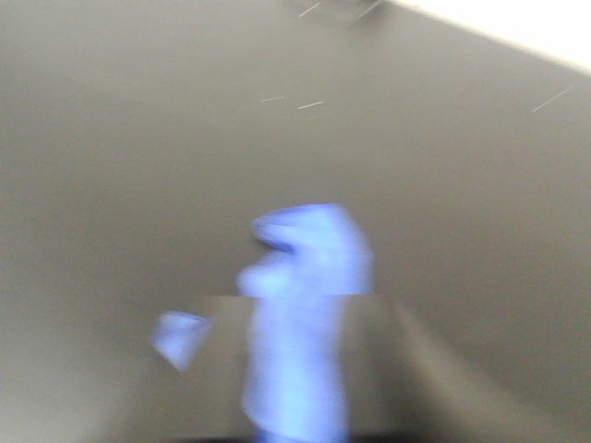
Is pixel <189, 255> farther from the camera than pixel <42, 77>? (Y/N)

N

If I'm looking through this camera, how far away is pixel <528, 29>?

639 millimeters

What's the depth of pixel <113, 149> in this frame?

479 millimeters

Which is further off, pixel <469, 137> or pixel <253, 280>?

Pixel <469, 137>

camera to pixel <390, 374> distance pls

88 millimeters

